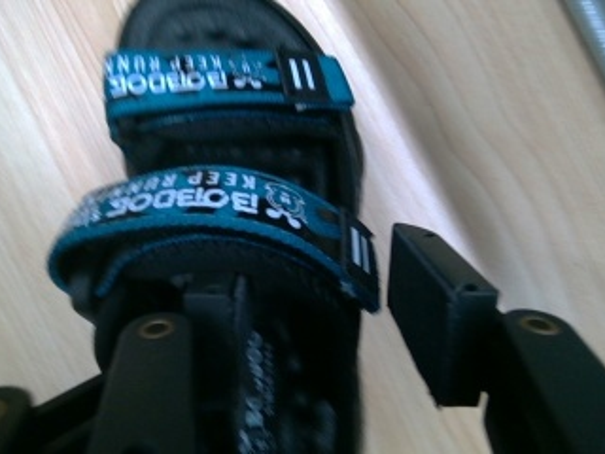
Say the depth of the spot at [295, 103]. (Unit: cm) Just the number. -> 10.8
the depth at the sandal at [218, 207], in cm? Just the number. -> 7.4
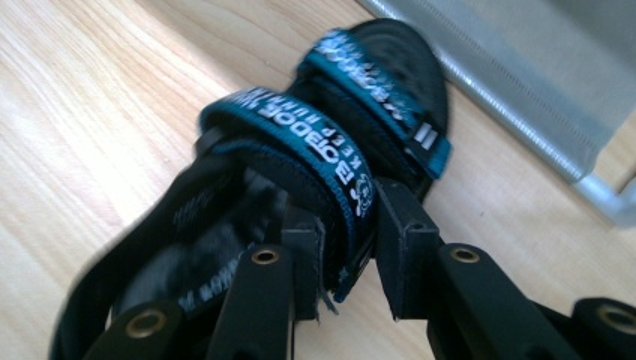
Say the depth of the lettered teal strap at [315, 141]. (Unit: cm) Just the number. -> 8.8
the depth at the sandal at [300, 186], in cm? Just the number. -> 8.7
